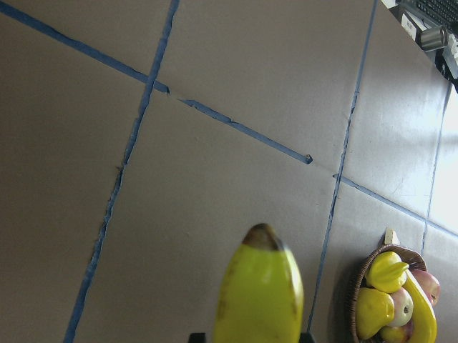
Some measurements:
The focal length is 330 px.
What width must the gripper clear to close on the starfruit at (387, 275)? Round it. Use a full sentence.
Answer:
Edge to edge, the starfruit at (387, 275) spans 3 inches.
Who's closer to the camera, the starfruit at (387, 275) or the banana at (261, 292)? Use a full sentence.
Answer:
Checking the starfruit at (387, 275) against the banana at (261, 292), the one with less depth is the banana.
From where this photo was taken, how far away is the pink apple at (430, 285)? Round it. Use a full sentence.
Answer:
From the viewpoint of this photo, the pink apple at (430, 285) is 27 inches away.
